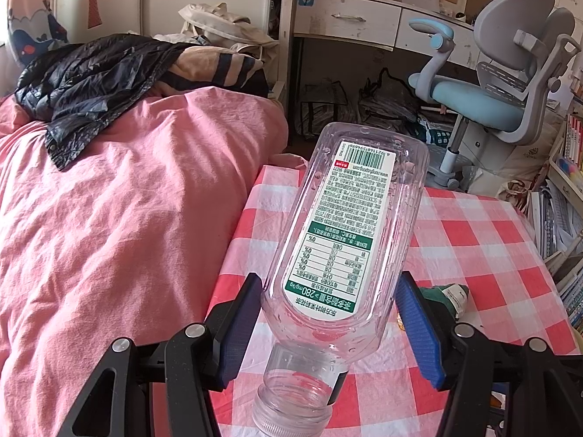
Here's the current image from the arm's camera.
[INFO] required jaw opening for the white label near x=334, y=251: 3.5 centimetres
[INFO] the black jacket range from camera: 42.4 centimetres
[INFO] the pink duvet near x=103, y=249 observed depth: 21.4 centimetres
